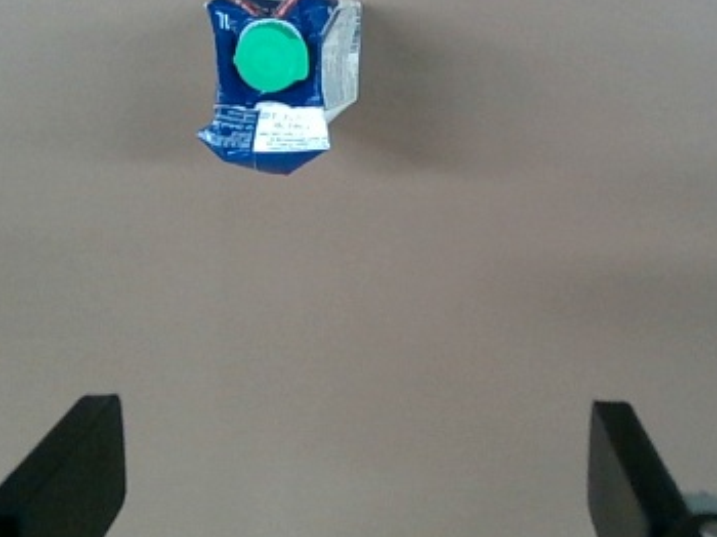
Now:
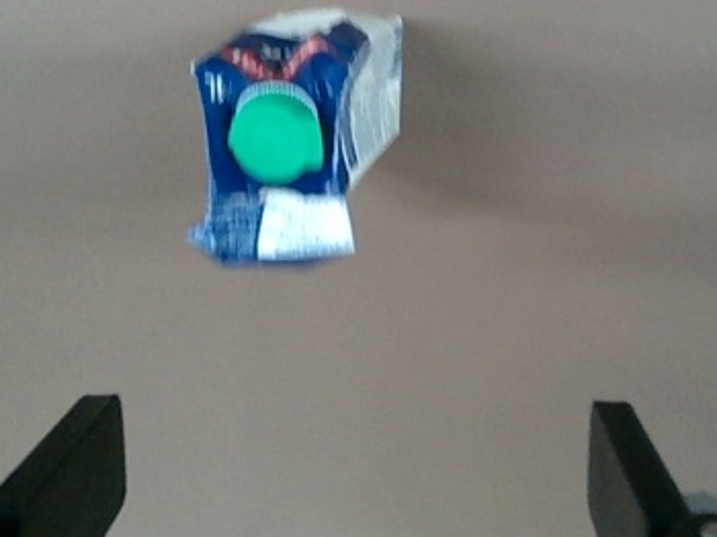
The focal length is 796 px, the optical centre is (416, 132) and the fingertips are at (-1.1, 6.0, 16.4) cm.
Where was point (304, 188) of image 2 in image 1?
[292, 102]
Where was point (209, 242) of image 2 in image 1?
[215, 141]
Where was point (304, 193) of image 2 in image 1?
[291, 106]
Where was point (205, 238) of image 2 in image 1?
[212, 138]
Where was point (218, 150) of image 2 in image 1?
[225, 67]
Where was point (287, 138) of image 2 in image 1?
[281, 57]
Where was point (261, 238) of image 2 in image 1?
[256, 138]
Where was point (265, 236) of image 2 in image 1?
[260, 136]
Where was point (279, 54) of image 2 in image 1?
[270, 3]
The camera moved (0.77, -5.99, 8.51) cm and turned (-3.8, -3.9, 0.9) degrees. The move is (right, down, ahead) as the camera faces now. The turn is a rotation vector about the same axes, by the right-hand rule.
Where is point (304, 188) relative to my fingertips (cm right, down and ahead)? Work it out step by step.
Same point in image 1: (292, 102)
Lens distortion: small
Corrected for the turn = (292, 102) rotated by (3.8, 3.9, -0.9) degrees = (346, 51)
Disparity in y = 51 − 188 = -137 px
Pixels from centre = 51 − 132 = -81 px
Depth = (focal length × move down − pixels from centre × move ahead) / disparity = (796 × (-5.99) − (-81) × 8.51) / (-137) = (-4768.04 − (-689.31)) / (-137) = -4078.73 / (-137) = 29.8 cm
Right of the camera = (x − centre x) × depth / focal length = (304 − 416) × 29.8 / 796 = -4.2 cm
Down from the camera = (y − centre y) × depth / focal length = (188 − 132) × 29.8 / 796 = 2.1 cm
From the fingertips = (right, down, depth) − fingertips = (-4.2, 2.1, 29.8) − (-1.1, 6.0, 16.4) = (-3.1, -3.9, 13.4) cm
Between the fingers? no
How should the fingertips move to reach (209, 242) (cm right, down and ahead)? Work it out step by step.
Same point in image 1: (215, 141)
Lens distortion: small
Corrected for the turn = (215, 141) rotated by (3.8, 3.9, -0.9) degrees = (271, 91)
Disparity in y = 91 − 242 = -151 px
Pixels from centre = 91 − 132 = -41 px
Depth = (focal length × move down − pixels from centre × move ahead) / disparity = (796 × (-5.99) − (-41) × 8.51) / (-151) = (-4768.04 − (-348.91)) / (-151) = -4419.13 / (-151) = 29.3 cm
Right of the camera = (x − centre x) × depth / focal length = (209 − 416) × 29.3 / 796 = -7.6 cm
Down from the camera = (y − centre y) × depth / focal length = (242 − 132) × 29.3 / 796 = 4.0 cm
From the fingertips = (right, down, depth) − fingertips = (-7.6, 4.0, 29.3) − (-1.1, 6.0, 16.4) = (-6.5, -2.0, 12.9) cm
Between the fingers? no
